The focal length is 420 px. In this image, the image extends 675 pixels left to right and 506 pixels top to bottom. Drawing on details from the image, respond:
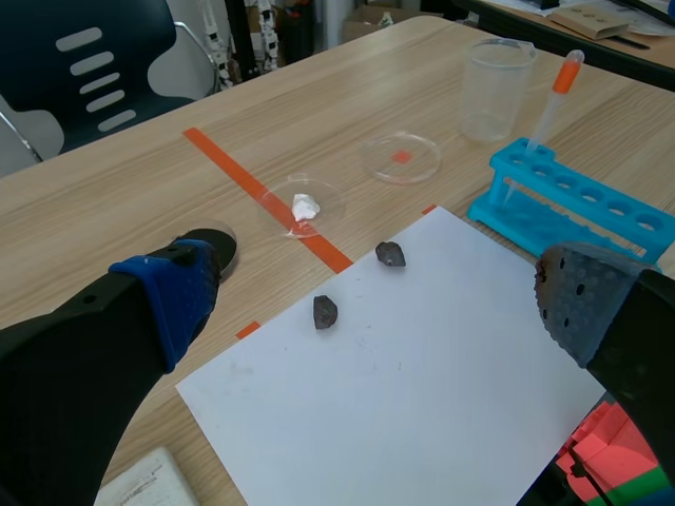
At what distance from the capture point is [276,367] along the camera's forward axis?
318mm

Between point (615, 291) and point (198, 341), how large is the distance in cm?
31.0

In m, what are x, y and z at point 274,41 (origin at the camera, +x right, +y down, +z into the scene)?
(-0.346, -1.140, 2.141)

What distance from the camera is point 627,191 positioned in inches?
17.41

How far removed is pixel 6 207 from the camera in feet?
1.500

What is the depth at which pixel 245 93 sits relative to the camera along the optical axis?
611 millimetres

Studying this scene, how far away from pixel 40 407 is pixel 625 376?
10.8 centimetres

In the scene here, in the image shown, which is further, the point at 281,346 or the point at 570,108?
the point at 570,108

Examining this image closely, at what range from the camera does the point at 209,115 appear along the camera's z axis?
573 millimetres

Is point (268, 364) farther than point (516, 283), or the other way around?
point (516, 283)

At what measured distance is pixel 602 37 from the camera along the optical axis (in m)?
0.686

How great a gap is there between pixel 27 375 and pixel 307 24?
8.774ft

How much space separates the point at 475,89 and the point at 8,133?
4.776 ft

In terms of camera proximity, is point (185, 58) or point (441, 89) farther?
point (185, 58)

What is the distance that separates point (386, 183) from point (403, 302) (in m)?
0.161

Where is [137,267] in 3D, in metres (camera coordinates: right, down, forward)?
(-0.044, 0.001, 0.089)

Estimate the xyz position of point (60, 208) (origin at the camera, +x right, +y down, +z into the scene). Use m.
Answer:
(-0.310, -0.058, 0.454)

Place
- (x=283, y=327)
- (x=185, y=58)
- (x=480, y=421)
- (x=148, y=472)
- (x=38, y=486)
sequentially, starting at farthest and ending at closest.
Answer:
(x=185, y=58) → (x=283, y=327) → (x=480, y=421) → (x=148, y=472) → (x=38, y=486)

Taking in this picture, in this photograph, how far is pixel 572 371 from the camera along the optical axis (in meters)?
0.307

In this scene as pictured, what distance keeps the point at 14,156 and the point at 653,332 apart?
68.06 inches

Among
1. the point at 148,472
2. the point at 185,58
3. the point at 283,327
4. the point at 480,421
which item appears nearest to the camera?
the point at 148,472

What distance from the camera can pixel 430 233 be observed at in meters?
0.408

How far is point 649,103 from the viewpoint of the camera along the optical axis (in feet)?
1.838
